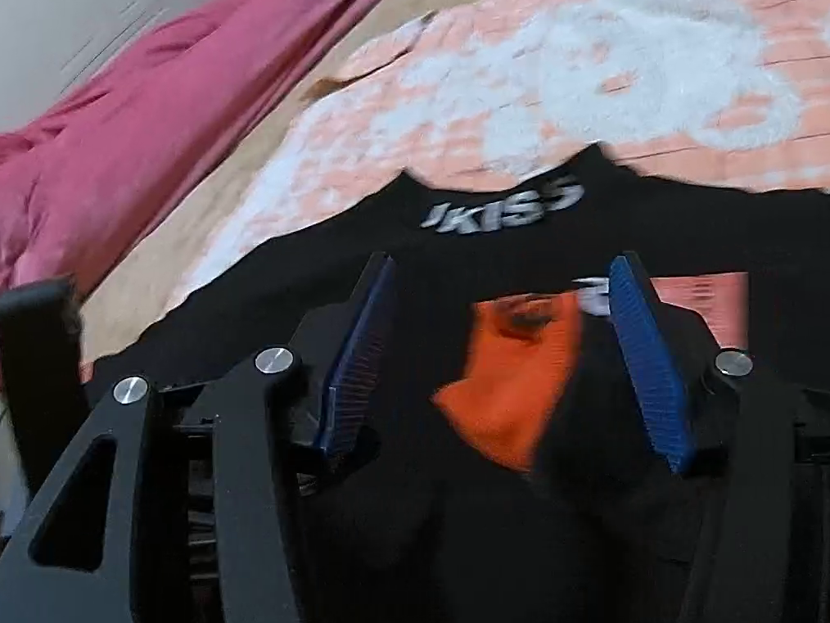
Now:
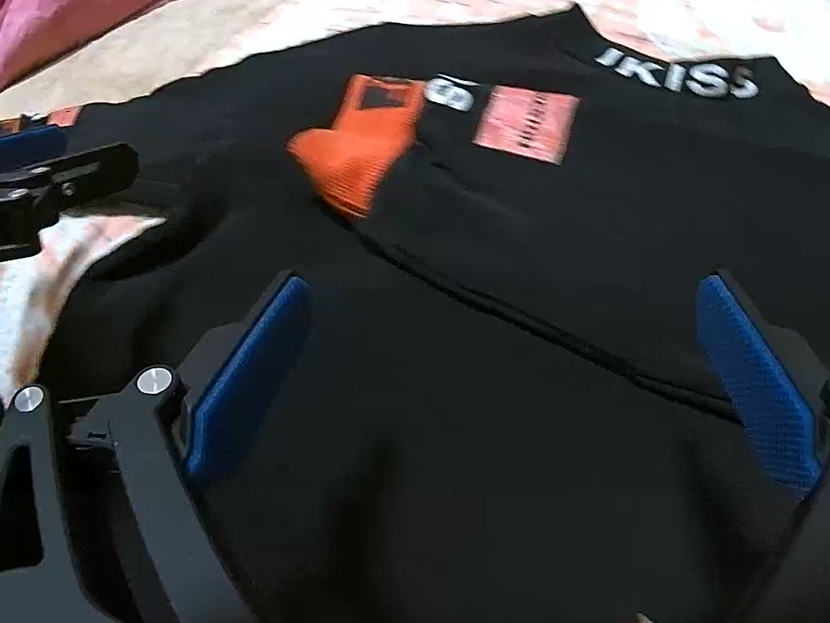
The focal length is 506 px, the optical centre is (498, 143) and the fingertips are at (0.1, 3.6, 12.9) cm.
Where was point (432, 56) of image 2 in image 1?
[305, 263]
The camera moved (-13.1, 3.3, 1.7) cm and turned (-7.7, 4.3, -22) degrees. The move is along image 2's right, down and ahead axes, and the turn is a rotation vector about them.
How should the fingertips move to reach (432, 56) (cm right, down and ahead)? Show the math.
Match in image 1: (305, 263)
Lens distortion: too large to triangulate
Depth by eye ≈ 29.6 cm
Right of the camera = (x - centre x) × depth / focal length = (432 - 498) × 29.6 / 506 = -3.9 cm
Down from the camera = (y - centre y) × depth / focal length = (56 - 143) × 29.6 / 506 = -5.1 cm
Offset = (right, down, depth) - fingertips = (-3.9, -5.1, 29.6) - (0.1, 3.6, 12.9) = (-4.0, -8.7, 16.7) cm
Between the fingers? no
